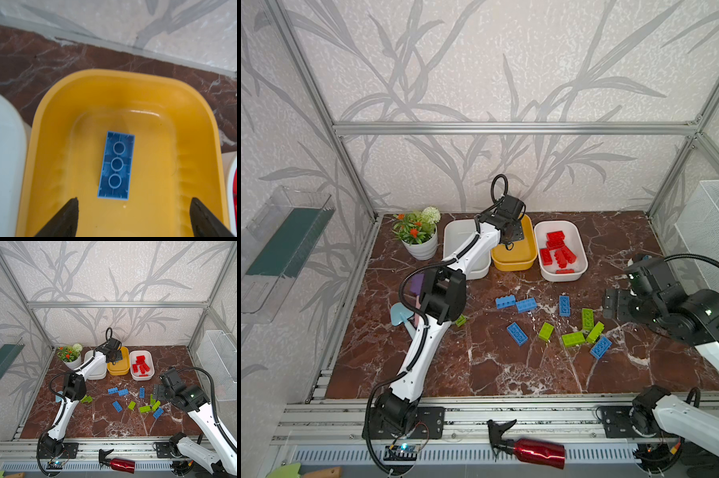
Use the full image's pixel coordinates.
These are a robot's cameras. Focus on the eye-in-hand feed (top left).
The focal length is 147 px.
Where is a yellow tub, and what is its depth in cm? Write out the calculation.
Position in the image: (125, 73)
Edge pixels: (26, 156), (223, 175)
Size in the image = sqrt((223 - 26)^2 + (175 - 156)^2) = 198 px
Real size ≈ 16.4 cm
Depth = focal length * real size / size in the image = 147 * 16.4 / 198 = 12.2 cm
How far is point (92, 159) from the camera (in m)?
0.17
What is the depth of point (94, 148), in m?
0.18
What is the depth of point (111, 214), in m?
0.17
